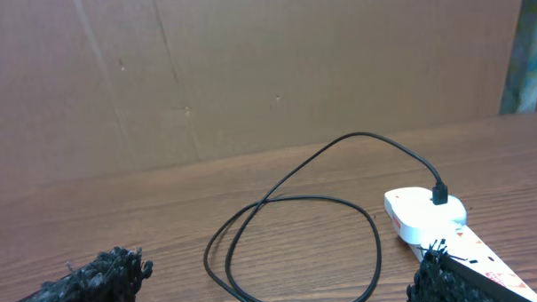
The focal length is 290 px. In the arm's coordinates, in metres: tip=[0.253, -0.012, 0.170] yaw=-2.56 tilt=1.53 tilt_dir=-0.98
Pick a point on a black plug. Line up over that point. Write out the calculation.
Black plug: at (440, 189)
Where the gripper would land: below the picture
Error right in the picture ≈ 0.150 m
Error up in the picture ≈ 0.186 m
Picture right, in the arm's axes = (cos(yaw), sin(yaw)) = (cos(-2.56), sin(-2.56)) = (-0.836, -0.549)
Picture up, in the arm's axes = (-sin(yaw), cos(yaw)) = (0.549, -0.836)
Move = error right × picture right + error up × picture up = 0.150 × (-0.836, -0.549) + 0.186 × (0.549, -0.836) = (-0.023, -0.238) m
New position = tip + move = (0.253, -0.012) + (-0.023, -0.238) = (0.230, -0.250) m
Distance to move = √((-0.023)² + (-0.238)²) = 0.239 m
Lined up already (within 0.02 m)? 0.239 ≥ 0.02, so no
